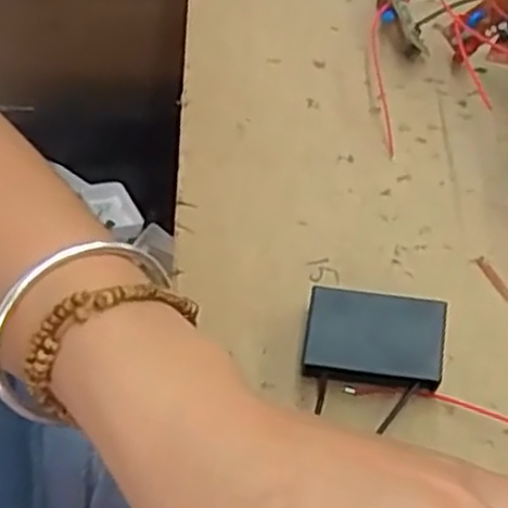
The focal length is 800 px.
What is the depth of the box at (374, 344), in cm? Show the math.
Endpoints: (305, 330), (444, 346)
Real size ≈ 4.9 cm
Size in the image = √((444 − 305)² + (346 − 330)²) = 140 px
Distance = focal length × real size / size in the image = 800 × 4.9 / 140 = 28.0 cm
